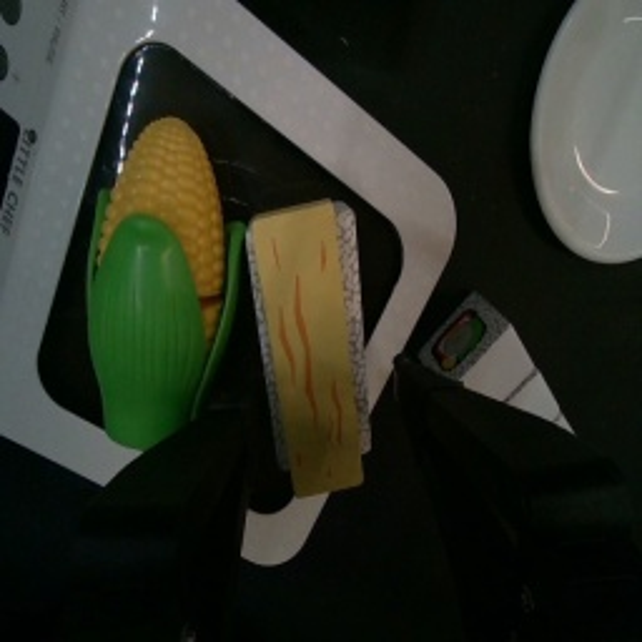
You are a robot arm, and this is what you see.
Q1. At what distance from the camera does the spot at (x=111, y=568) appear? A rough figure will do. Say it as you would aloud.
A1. Seven centimetres

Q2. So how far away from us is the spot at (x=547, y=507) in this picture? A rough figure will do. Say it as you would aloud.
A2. Seven centimetres

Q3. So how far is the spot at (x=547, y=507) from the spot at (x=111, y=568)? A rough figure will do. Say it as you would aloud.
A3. Eight centimetres

